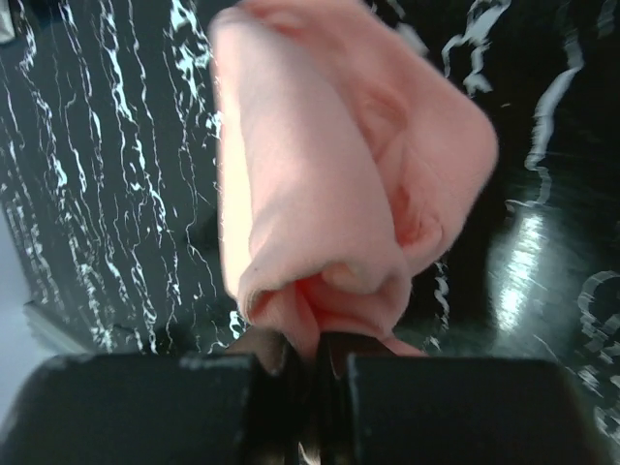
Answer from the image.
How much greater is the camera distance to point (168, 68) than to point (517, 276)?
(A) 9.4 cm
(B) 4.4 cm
A

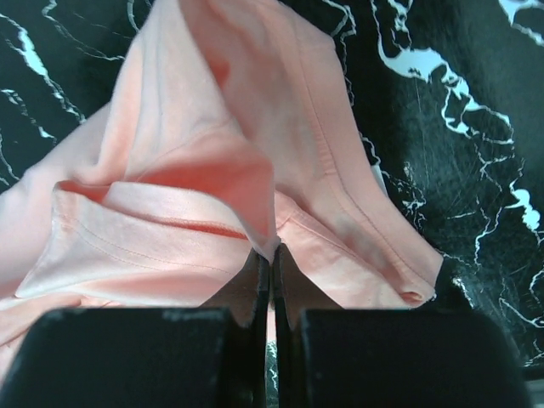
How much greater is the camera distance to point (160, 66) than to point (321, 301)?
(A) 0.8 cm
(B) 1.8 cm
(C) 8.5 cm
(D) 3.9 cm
C

